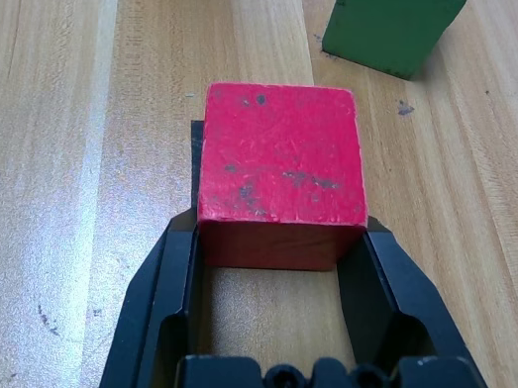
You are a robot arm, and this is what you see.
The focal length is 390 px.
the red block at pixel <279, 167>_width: 4.0 cm
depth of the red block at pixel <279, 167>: 9.7 cm
